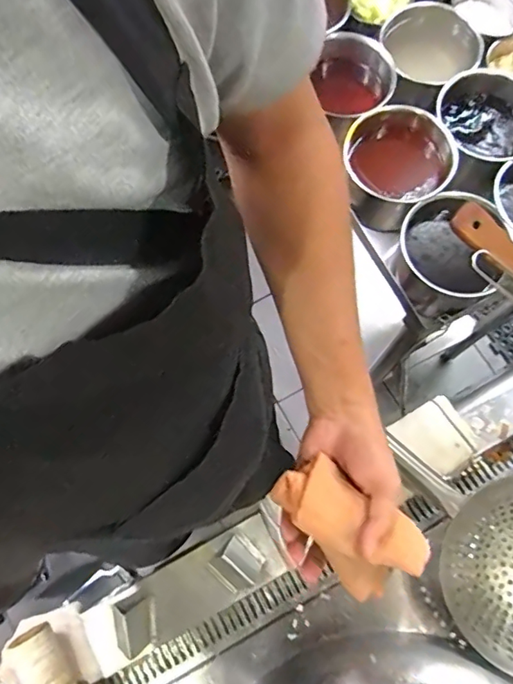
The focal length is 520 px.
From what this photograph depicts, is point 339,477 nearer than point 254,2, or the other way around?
point 254,2

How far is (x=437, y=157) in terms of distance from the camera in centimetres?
75.3

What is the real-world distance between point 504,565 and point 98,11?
0.751 m

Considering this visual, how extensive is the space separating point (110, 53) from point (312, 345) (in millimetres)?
317

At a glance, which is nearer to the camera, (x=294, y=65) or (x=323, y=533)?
(x=294, y=65)

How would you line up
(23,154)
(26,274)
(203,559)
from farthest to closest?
(203,559), (26,274), (23,154)

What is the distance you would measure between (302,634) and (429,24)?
945 mm

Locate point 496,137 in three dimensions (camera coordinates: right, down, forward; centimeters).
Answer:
(36.7, -31.3, 78.6)

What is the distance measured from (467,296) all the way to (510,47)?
45.4cm

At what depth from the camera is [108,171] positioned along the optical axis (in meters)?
0.192

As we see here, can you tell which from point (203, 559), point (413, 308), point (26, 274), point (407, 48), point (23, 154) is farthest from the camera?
point (407, 48)

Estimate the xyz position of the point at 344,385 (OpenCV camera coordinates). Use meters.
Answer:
(0.077, 0.038, 0.454)

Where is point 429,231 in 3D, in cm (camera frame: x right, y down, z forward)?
(25.2, -16.1, 75.1)

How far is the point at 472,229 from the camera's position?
1.858 feet

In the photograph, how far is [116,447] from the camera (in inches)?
13.73

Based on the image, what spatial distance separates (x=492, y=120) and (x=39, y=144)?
2.610 feet

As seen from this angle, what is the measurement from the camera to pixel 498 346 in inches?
57.38

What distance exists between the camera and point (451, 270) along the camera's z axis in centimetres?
69.8

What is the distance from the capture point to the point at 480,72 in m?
0.768

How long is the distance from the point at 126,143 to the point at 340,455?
342 mm

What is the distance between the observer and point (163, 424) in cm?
35.5

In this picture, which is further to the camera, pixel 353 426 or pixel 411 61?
pixel 411 61

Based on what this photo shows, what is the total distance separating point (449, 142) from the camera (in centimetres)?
72.5
